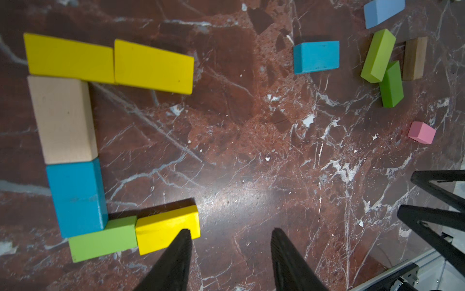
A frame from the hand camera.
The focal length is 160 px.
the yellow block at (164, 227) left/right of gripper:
Left
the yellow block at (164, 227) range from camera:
16.4 centimetres
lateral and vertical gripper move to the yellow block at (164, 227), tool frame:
Left 6.8 centimetres, then down 5.5 centimetres
